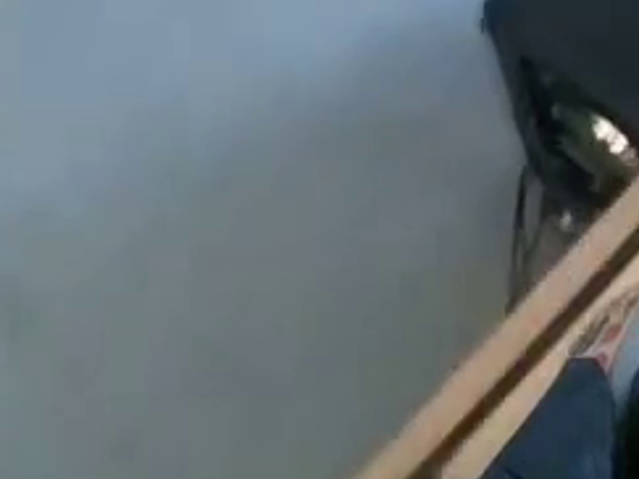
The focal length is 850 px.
what is distance of the spot at pixel (232, 419) to the camera
Options: 1.3 metres | 0.7 metres
1.3 metres
How far from the camera would you say the spot at pixel (356, 285) is?
Options: 2.1 metres | 0.4 metres | 0.8 metres | 1.3 metres
1.3 metres
dist the spot at pixel (224, 477) to the spot at pixel (46, 356)?
Options: 0.3 metres | 0.2 metres
0.3 metres
